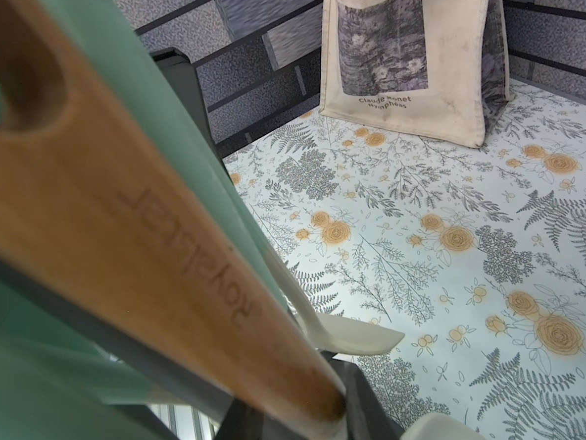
### How far off is pixel column 209, row 89 from whoever took this picture, in inches? Format: JSON
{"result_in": 28.2}

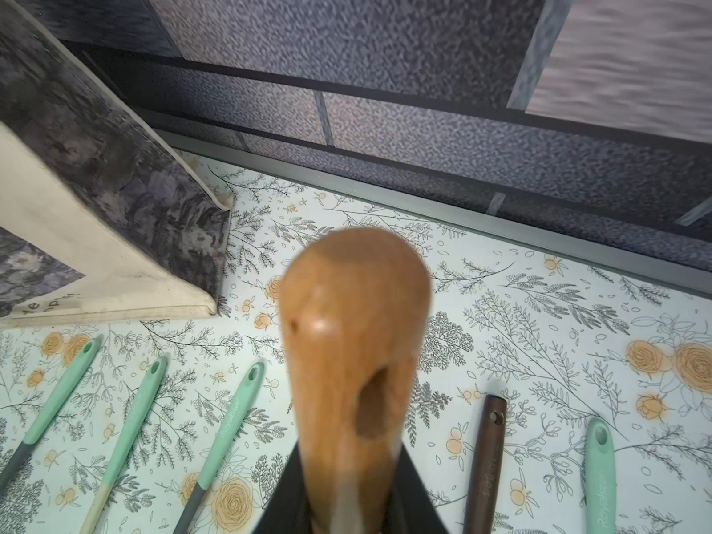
### How far off is pixel column 447, row 70 from whoever took this picture, in inches? Format: JSON
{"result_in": 10.2}

